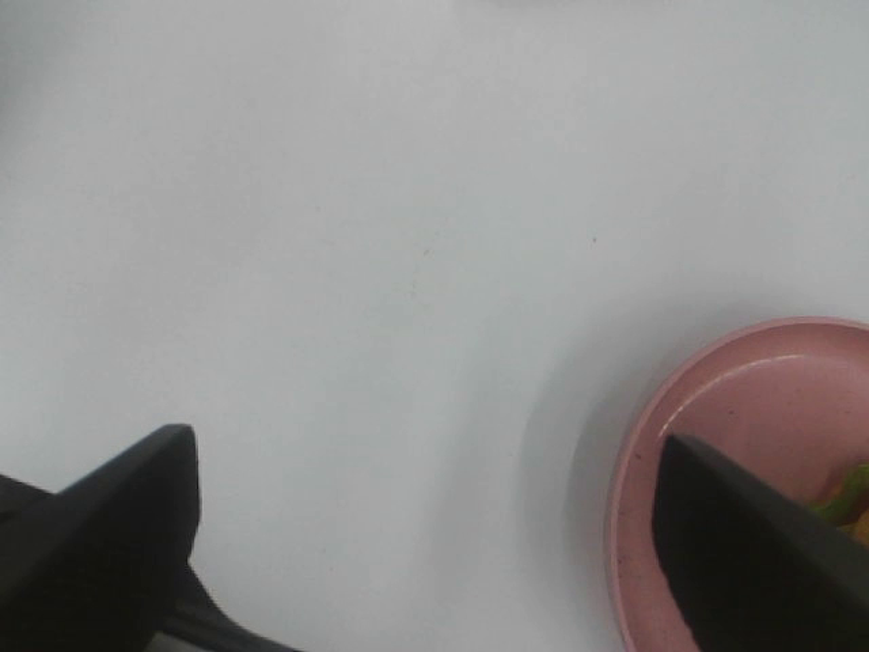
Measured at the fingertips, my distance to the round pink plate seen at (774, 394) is 24.6cm.
